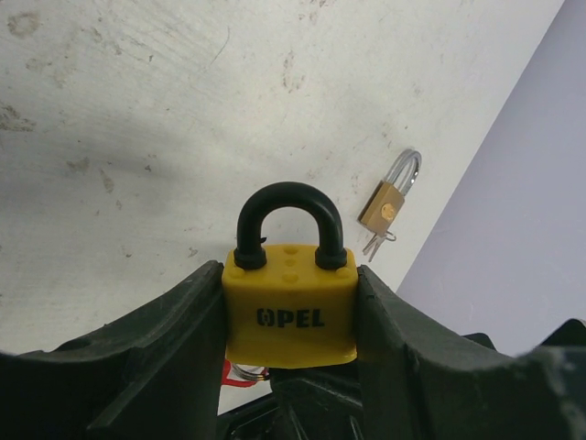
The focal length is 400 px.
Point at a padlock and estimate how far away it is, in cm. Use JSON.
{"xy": [287, 281], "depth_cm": 12.1}
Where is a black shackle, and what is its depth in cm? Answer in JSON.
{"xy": [285, 194], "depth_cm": 11.9}
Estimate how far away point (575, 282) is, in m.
0.622
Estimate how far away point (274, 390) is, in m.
0.149
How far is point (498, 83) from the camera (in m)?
0.570
